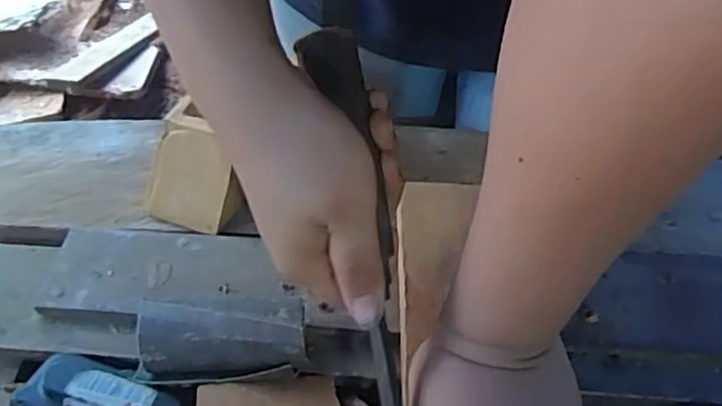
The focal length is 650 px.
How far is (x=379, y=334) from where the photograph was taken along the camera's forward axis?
0.984 ft

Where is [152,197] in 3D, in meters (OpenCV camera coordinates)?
(-0.144, -0.003, 0.448)

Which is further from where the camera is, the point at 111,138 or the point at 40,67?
the point at 40,67

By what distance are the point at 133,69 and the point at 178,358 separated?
127.3 centimetres

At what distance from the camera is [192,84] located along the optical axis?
11.70 inches

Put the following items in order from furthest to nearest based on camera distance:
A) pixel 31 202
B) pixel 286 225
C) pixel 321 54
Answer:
pixel 31 202
pixel 321 54
pixel 286 225

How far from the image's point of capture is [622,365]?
14.60 inches

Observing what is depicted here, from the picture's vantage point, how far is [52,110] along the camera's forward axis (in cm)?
150.8

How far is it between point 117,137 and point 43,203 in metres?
0.08

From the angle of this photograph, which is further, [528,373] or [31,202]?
[31,202]

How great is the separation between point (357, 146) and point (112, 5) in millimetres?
1804

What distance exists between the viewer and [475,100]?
520 mm

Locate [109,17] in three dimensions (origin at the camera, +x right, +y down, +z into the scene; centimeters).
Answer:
(-69.1, -50.4, 181.7)

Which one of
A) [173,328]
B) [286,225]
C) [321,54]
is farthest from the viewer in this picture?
[173,328]

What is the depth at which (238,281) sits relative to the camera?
0.41 metres

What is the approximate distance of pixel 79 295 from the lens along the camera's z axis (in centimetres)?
40.1

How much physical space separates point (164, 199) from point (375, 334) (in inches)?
8.33

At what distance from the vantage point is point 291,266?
1.002ft

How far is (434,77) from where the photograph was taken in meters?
0.55

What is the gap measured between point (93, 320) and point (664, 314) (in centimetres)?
35.0

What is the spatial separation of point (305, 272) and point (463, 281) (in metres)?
0.07

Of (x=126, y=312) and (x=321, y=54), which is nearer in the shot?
(x=321, y=54)

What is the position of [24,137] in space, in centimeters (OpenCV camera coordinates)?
(-27.1, -5.2, 52.5)
